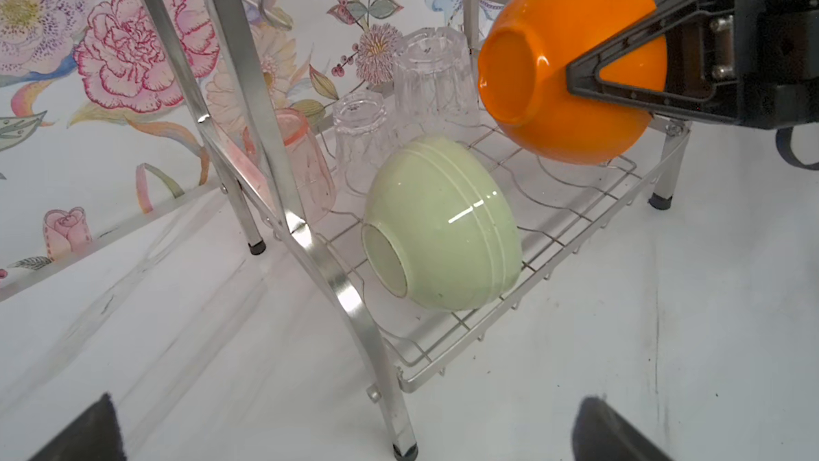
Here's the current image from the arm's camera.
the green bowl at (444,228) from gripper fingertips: 186 millimetres
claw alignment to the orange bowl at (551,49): Right by 113 millimetres and up by 27 millimetres
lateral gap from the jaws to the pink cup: Left by 27 millimetres
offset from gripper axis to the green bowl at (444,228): Right by 59 millimetres and down by 64 millimetres
